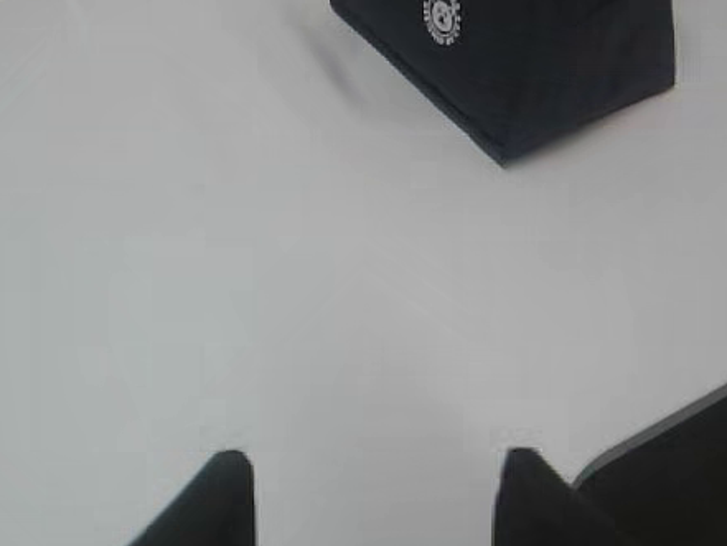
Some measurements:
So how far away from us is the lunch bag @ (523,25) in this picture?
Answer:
40.5 centimeters
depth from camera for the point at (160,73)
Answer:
58.6 centimeters
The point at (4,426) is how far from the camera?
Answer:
43.1 centimeters
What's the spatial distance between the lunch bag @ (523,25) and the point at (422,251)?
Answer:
13.0 centimeters
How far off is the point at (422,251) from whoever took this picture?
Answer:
45.9 centimeters
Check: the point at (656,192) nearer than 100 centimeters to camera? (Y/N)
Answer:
Y
